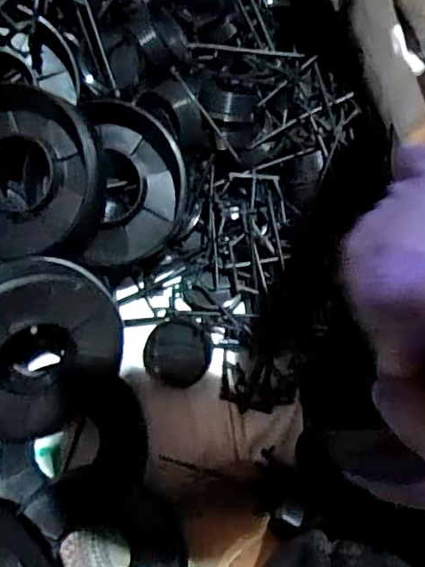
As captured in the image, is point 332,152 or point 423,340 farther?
point 332,152

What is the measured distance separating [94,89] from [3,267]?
0.23m

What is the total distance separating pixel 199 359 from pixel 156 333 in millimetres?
52

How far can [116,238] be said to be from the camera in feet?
1.78

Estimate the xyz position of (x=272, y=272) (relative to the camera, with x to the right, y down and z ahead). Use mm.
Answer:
(64, -12, 577)

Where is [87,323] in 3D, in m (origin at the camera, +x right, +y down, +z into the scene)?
(-0.105, 0.033, 0.471)

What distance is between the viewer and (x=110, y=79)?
55.9cm

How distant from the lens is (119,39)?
1.821 feet

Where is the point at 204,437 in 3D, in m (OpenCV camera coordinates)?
(-0.007, 0.153, 0.554)

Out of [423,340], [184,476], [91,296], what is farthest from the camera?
[184,476]

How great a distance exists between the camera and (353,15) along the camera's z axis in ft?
1.82

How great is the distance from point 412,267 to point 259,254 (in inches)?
12.23

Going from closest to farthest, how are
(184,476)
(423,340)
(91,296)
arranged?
(423,340)
(91,296)
(184,476)

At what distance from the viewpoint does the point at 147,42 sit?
1.812 ft

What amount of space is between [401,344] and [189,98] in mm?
356

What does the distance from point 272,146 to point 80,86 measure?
0.21 meters

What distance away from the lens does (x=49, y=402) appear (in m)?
0.49

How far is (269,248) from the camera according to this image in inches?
22.59

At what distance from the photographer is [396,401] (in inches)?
11.34

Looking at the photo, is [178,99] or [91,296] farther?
[178,99]

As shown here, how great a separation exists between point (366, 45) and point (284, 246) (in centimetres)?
22.8

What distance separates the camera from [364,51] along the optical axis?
22.26 inches

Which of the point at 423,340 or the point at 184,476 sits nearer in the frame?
the point at 423,340
